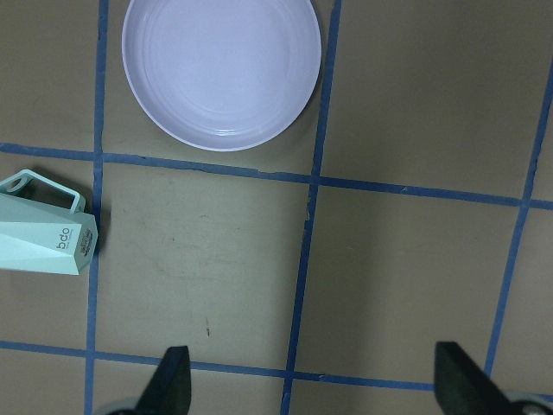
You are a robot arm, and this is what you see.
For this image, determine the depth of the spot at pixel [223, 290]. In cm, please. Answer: Close to 47.2 centimetres.
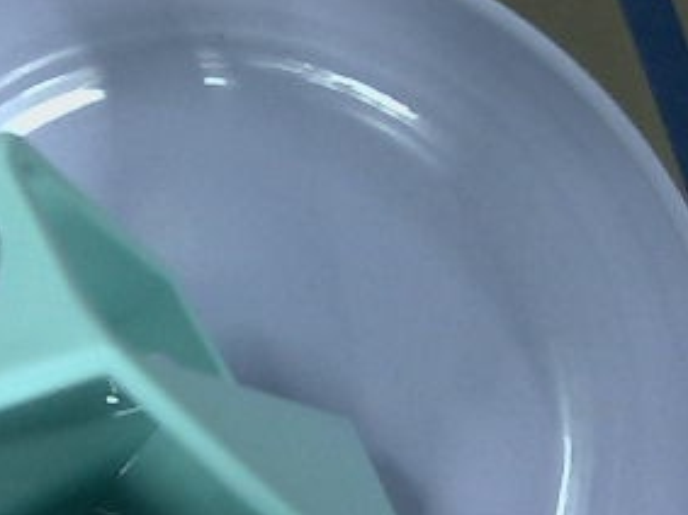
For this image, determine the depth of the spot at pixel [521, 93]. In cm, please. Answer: Close to 20.3 centimetres.
